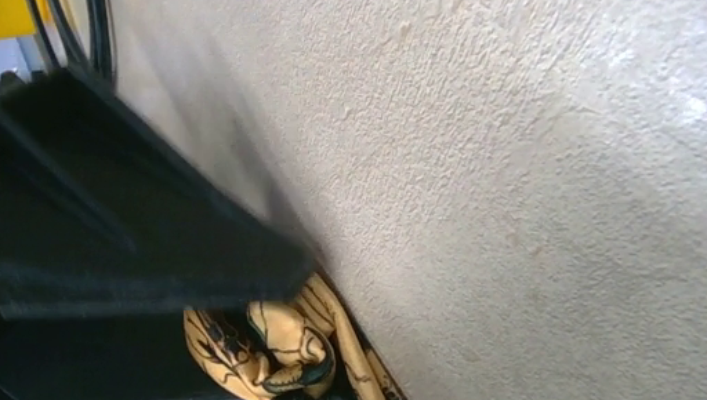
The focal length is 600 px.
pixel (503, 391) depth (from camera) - 3.8 inches
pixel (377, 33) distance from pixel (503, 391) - 2.5 inches
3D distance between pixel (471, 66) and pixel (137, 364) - 4.6 inches
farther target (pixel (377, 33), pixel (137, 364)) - pixel (137, 364)
